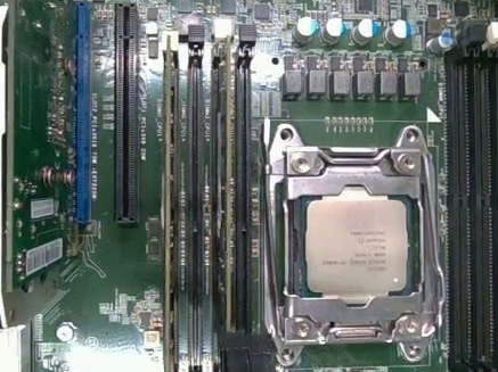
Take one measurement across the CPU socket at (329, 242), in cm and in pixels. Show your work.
True size ~ 7.5 cm
Edges: (263, 242), (438, 242)
Size in pixels = 438 - 263 = 175 px
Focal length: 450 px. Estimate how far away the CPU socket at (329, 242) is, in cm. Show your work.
Depth = focal length * true size / size in pixels = 450 * 7.5 / 175 = 19.3 cm
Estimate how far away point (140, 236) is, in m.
0.19
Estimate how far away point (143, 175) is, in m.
0.19
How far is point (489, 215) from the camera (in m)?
0.20
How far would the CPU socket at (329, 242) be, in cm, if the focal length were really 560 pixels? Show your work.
Depth = focal length * true size / size in pixels = 560 * 7.5 / 175 = 24.0 cm
